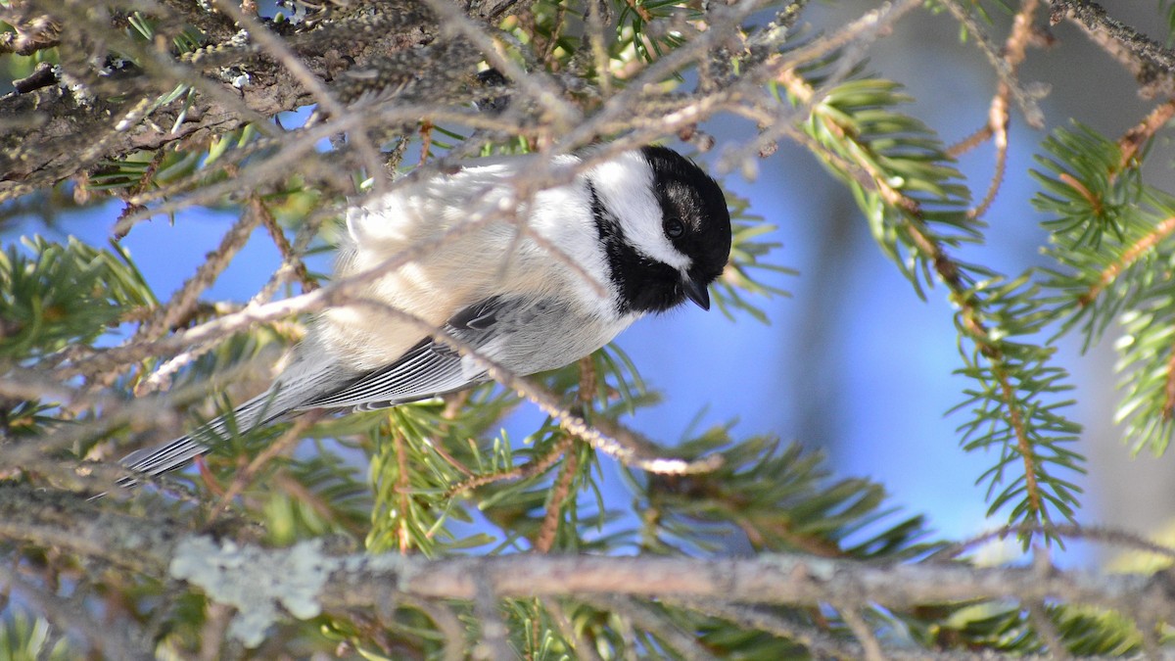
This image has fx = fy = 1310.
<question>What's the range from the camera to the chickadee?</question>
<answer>24.0 cm</answer>
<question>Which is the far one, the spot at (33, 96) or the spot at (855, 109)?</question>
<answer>the spot at (855, 109)</answer>
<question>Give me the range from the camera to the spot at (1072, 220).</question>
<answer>20.9 cm</answer>
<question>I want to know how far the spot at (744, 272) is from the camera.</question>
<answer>25.1 cm</answer>
